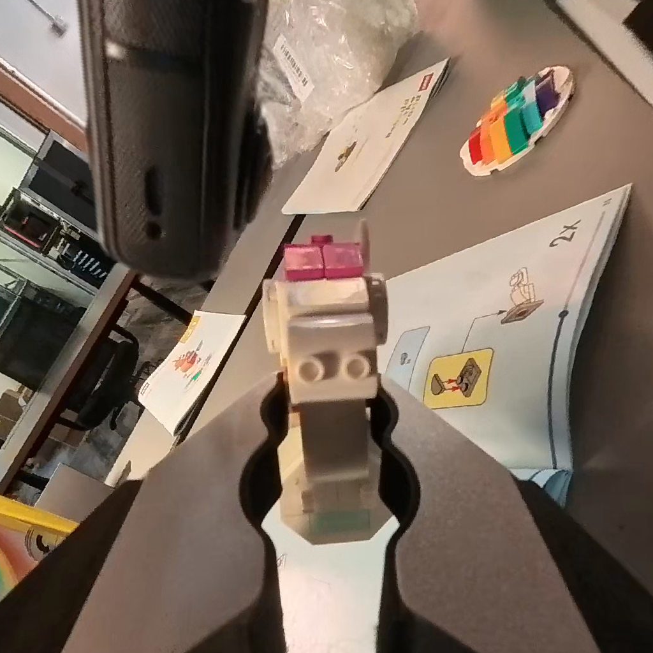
farther of the open instruction booklet at 510,351 and the model at 329,341 = The open instruction booklet.
camera-to-point 453,547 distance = 7.5 centimetres.
the model at 329,341 distance from the open instruction booklet at 510,351 = 11.4 centimetres.
point 416,367 depth (from camera) = 22.1 centimetres.
point 615,481 depth value = 14.4 centimetres.
point 114,83 z distance from camera = 8.6 centimetres.
